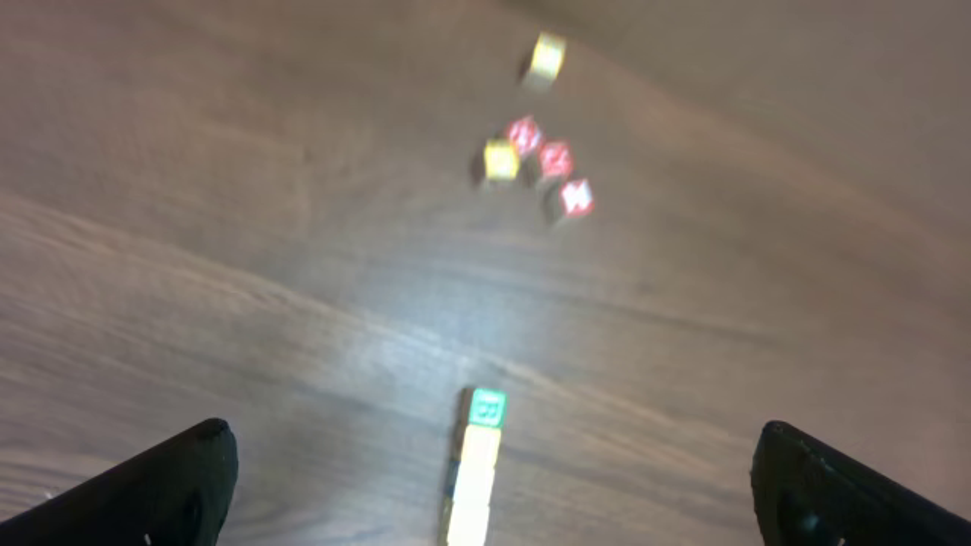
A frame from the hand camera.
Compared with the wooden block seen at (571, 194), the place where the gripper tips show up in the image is lower.
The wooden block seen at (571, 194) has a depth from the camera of 0.477 metres.
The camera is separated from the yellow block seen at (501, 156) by 0.462 metres.
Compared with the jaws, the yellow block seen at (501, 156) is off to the right.
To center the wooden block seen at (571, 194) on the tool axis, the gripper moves 0.080 metres to the right and 0.069 metres down.
